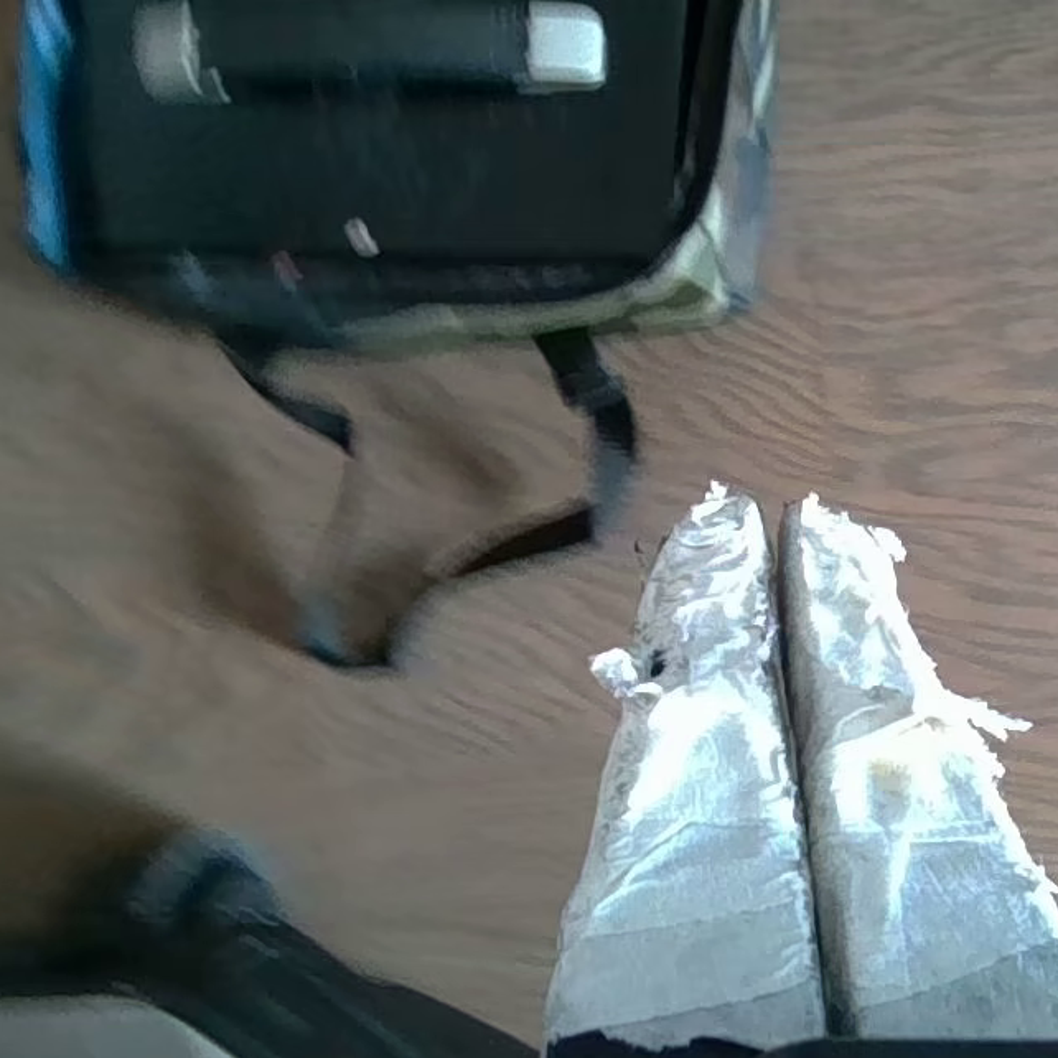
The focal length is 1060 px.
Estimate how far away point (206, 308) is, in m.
0.454
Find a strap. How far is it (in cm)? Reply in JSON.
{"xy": [567, 529], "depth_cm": 57.4}
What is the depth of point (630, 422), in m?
0.523
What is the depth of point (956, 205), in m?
0.557
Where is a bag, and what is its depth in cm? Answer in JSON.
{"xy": [340, 175], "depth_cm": 44.6}
